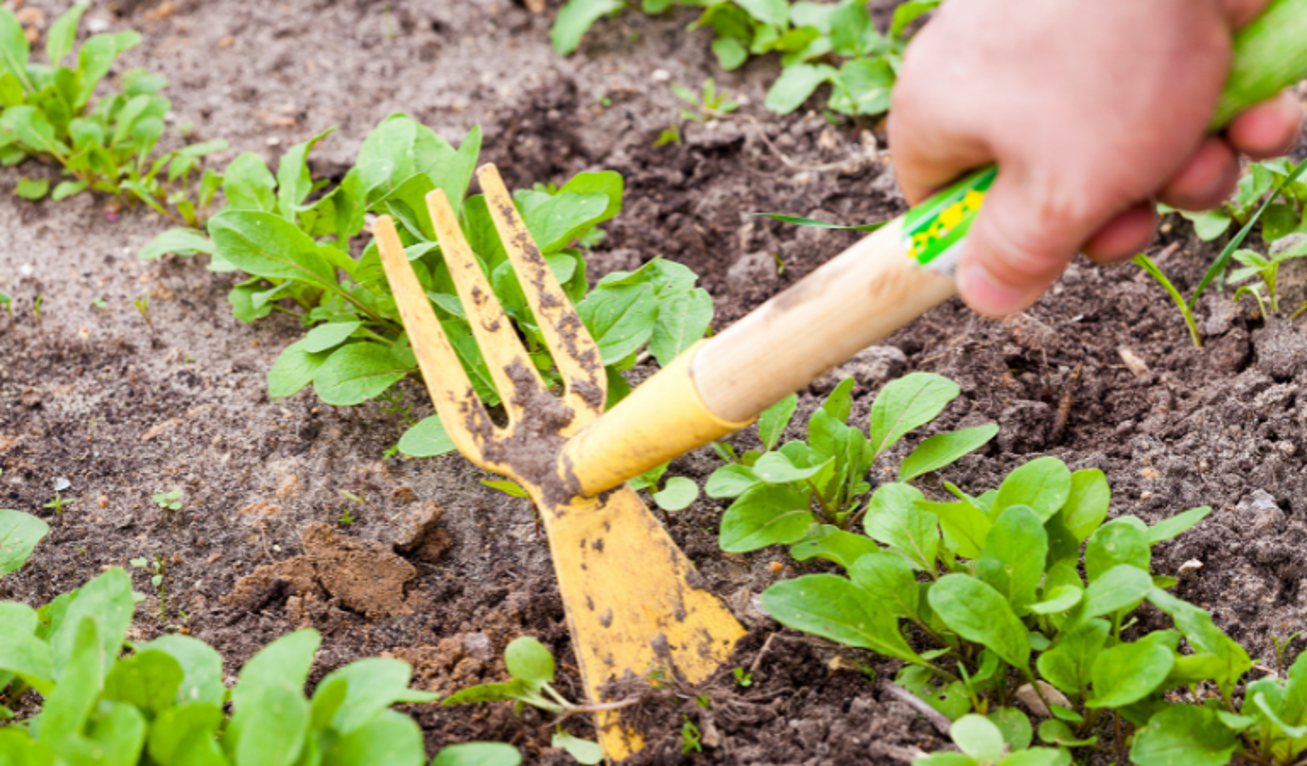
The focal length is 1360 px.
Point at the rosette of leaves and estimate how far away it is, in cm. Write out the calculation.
Pixel: (363, 298)
Opposite edges: (148, 247), (710, 303)
Span in pixels = √((710 − 148)² + (303 − 247)²) = 565 px
Physical span ≈ 19.7 cm
Distance from the camera = focal length × physical span / span in pixels = 1360 × 19.7 / 565 = 47.4 cm
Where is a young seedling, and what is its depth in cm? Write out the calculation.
Pixel: (831, 468)
Opposite edges: (722, 526), (960, 390)
Span in pixels = √((960 − 722)² + (526 − 390)²) = 274 px
Physical span ≈ 8.6 cm
Distance from the camera = focal length × physical span / span in pixels = 1360 × 8.6 / 274 = 42.7 cm
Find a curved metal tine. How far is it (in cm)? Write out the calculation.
Pixel: (548, 305)
Opposite edges: (484, 165), (596, 414)
Span in pixels = √((596 − 484)² + (414 − 165)²) = 273 px
Physical span ≈ 8.5 cm
Distance from the camera = focal length × physical span / span in pixels = 1360 × 8.5 / 273 = 42.3 cm
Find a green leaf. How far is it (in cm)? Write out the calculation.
Pixel: (836, 615)
Opposite edges: (768, 588), (921, 659)
Span in pixels = √((921 − 768)² + (659 − 588)²) = 169 px
Physical span ≈ 4.8 cm
Distance from the camera = focal length × physical span / span in pixels = 1360 × 4.8 / 169 = 38.6 cm
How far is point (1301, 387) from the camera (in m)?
0.459
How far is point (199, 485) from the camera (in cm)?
47.7
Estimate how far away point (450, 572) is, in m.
0.451
